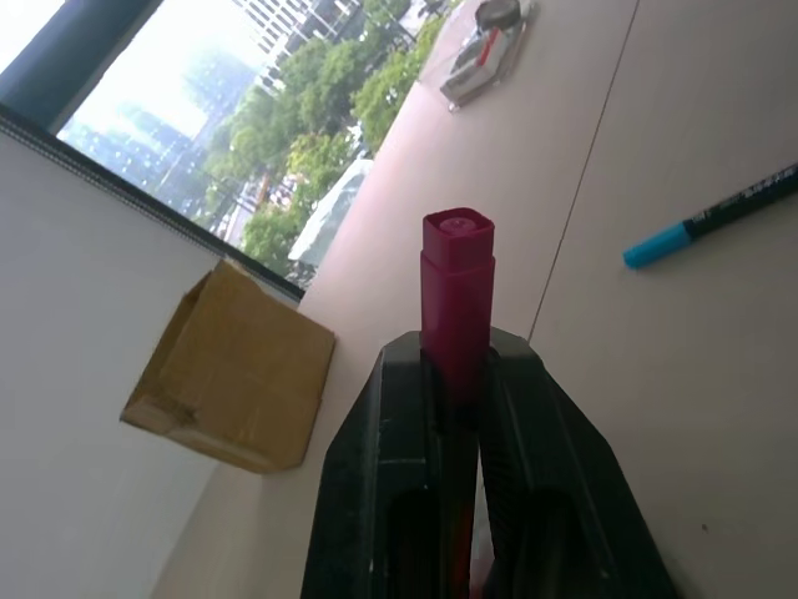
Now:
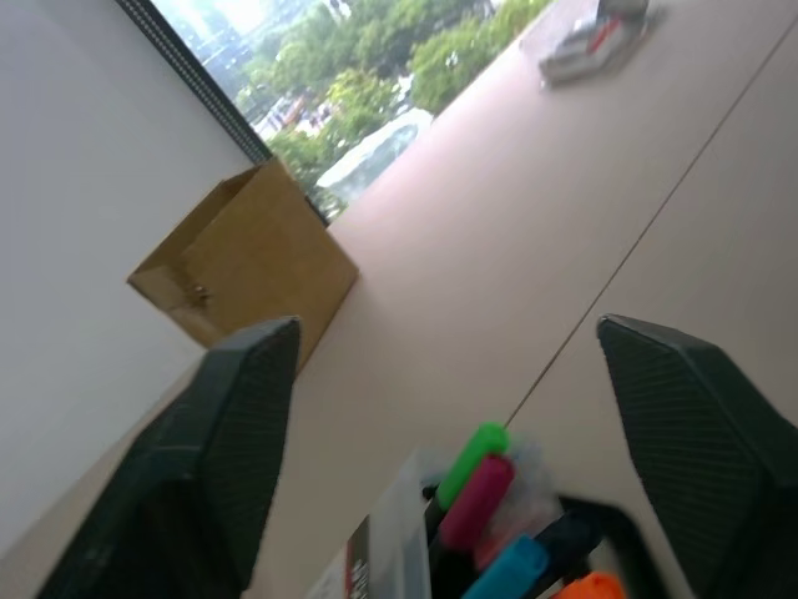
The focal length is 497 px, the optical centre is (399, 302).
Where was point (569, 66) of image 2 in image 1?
[467, 83]
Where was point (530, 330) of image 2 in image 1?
hidden
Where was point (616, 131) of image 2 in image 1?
[519, 135]
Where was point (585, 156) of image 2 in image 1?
[497, 167]
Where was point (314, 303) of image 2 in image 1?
[299, 380]
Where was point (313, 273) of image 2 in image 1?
[290, 353]
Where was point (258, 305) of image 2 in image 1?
[244, 400]
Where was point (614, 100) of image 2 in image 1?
[513, 104]
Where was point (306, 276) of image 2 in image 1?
[283, 358]
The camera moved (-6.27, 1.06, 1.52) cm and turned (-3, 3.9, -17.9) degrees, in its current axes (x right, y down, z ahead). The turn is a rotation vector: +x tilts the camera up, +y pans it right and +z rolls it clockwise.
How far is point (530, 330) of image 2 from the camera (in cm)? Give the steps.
Same point in image 1: hidden, so can't triangulate
Estimated depth: about 29.8 cm
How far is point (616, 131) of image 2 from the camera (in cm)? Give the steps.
Same point in image 1: (519, 135)
Lens distortion: small
Without the rotation = (519, 135) rotated by (3, -3.9, 17.9) degrees = (535, 149)
Disparity in x = 535 - 616 = -81 px
Pixels from centre = 535 - 399 = 136 px
Depth = (focal length * move right - pixels from centre * move ahead) / disparity = (497 * (-6.27) - 136 * 1.52) / (-81) = (-3116.19 - 206.72) / (-81) = -3322.91 / (-81) = 41.0 cm
